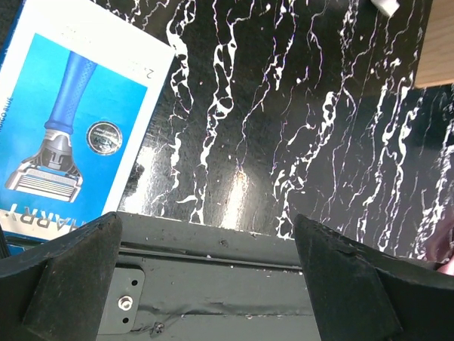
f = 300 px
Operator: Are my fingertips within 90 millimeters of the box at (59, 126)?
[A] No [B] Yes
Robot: A
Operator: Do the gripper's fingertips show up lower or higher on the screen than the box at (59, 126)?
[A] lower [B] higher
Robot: A
